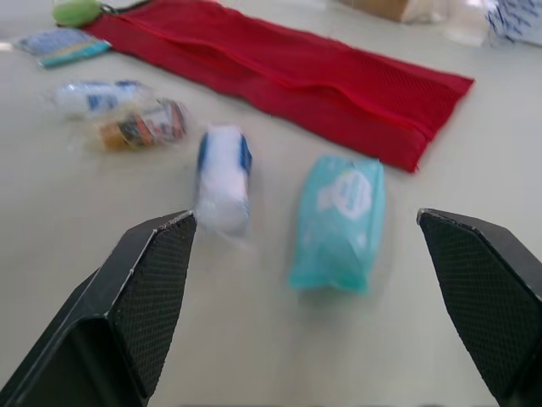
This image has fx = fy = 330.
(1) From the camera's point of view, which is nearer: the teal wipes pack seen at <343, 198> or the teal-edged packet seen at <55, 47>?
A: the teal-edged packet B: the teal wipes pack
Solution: B
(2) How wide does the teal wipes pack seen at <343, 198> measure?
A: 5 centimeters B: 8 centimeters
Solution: A
